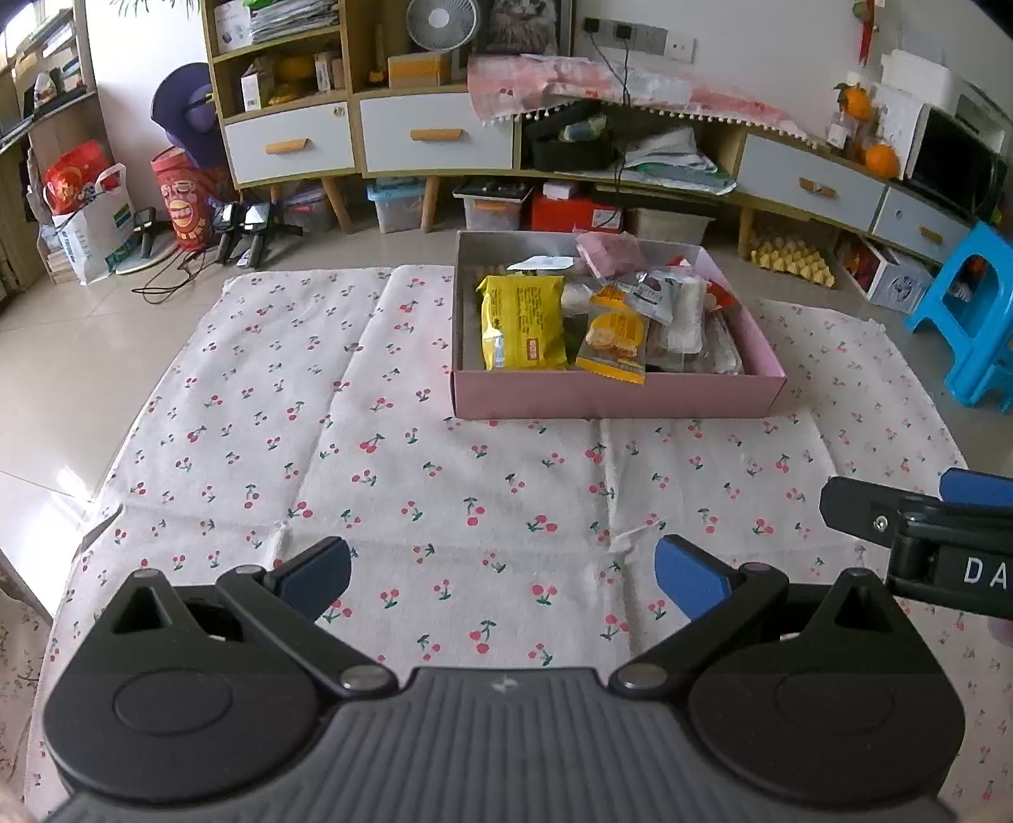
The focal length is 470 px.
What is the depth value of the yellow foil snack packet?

30.2 centimeters.

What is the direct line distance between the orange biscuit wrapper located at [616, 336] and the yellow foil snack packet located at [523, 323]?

6.3 centimeters.

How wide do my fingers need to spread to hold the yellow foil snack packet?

5.4 centimeters.

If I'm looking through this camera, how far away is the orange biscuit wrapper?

30.5 centimeters.

